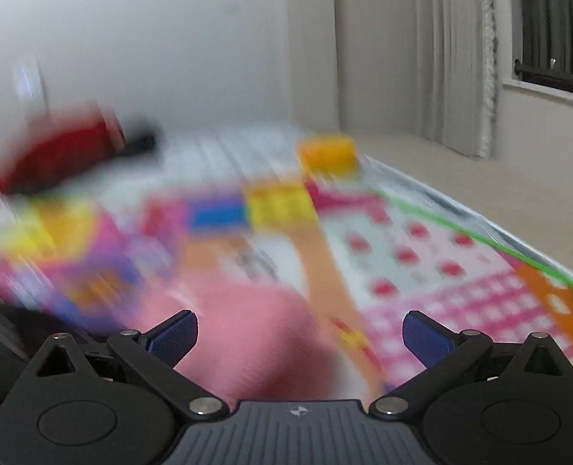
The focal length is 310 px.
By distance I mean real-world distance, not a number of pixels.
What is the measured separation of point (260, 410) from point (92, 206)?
60.0 centimetres

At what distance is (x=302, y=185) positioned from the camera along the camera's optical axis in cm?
52.1

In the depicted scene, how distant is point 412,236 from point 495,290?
13.5 centimetres

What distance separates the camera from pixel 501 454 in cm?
3.4

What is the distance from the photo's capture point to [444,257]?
33.6 centimetres

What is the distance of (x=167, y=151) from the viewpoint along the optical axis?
0.975 meters

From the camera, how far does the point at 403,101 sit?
57.22 inches

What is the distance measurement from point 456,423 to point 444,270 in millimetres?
308

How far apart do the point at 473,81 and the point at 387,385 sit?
1.338 metres

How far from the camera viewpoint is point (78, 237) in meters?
0.457

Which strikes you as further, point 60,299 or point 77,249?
point 77,249

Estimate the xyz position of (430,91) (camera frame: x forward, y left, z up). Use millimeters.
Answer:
(1315, -691, 690)

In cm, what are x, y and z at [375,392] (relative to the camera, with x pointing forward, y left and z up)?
(20.6, -6.5, -11.8)

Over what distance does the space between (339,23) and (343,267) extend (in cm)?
132.0

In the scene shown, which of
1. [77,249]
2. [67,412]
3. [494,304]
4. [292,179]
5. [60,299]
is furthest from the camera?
[292,179]

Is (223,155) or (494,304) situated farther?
(223,155)

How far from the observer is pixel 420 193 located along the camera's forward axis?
535mm

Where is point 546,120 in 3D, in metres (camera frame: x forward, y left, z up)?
(0.856, -1.000, 0.444)

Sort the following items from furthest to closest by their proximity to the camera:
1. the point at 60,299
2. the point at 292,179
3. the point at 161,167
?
the point at 161,167, the point at 292,179, the point at 60,299

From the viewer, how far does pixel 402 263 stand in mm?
343

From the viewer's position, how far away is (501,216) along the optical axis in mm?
692

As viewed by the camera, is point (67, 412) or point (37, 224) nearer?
point (67, 412)

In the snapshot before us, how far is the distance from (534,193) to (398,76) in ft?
2.945
